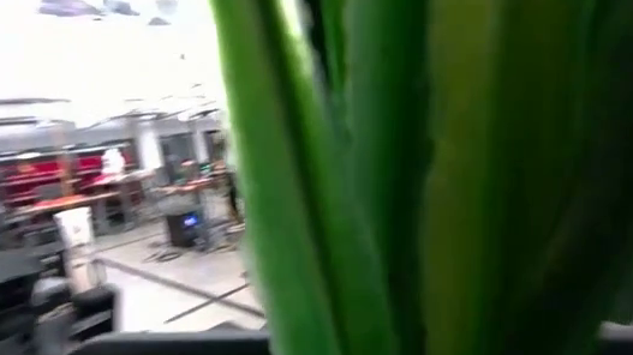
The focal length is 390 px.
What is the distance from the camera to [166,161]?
226.16 inches

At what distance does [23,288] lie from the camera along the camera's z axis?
0.337m

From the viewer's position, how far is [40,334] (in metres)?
0.341

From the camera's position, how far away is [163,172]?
18.794 feet

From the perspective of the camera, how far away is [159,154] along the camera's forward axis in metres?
5.722

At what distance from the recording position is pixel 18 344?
326mm

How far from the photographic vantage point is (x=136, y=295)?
380.4 cm

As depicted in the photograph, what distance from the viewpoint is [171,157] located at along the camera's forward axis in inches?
226.02
